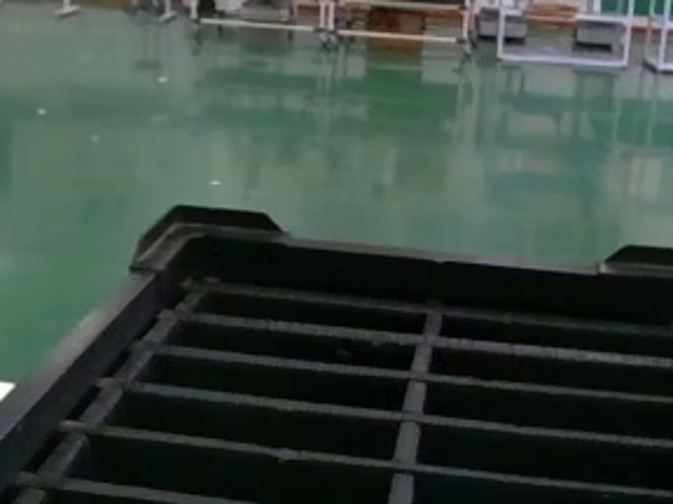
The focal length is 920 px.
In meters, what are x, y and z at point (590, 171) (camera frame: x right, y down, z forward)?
(1.026, -0.327, 3.655)

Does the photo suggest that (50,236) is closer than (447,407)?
No

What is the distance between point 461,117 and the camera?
435.2cm

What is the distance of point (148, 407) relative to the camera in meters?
0.430

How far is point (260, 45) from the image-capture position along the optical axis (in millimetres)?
5782

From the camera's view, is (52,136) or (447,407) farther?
(52,136)

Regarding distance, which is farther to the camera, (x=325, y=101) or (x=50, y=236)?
(x=325, y=101)

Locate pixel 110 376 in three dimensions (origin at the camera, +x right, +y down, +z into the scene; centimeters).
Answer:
(-10.6, 5.8, 44.2)

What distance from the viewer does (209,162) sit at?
11.774 ft

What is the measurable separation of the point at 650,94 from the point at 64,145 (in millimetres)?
3173

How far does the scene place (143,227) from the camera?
2.976 m

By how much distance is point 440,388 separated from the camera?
0.447 meters

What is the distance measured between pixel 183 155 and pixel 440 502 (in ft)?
11.044

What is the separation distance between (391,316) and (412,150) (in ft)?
11.018

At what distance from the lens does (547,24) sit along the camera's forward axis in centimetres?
564.5

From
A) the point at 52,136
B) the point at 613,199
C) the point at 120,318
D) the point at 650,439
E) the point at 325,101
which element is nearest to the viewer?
the point at 650,439

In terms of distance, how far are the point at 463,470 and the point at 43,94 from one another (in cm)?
440.9

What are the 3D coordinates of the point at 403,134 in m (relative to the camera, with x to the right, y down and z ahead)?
(0.298, -0.528, 4.055)

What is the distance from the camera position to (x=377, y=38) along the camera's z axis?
592.4 cm

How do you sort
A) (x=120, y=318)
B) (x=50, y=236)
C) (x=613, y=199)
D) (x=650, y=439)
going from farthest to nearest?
1. (x=613, y=199)
2. (x=50, y=236)
3. (x=120, y=318)
4. (x=650, y=439)

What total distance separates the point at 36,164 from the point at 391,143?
144.5cm

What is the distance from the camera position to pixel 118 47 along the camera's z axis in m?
5.492

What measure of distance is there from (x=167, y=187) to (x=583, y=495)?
118.80 inches
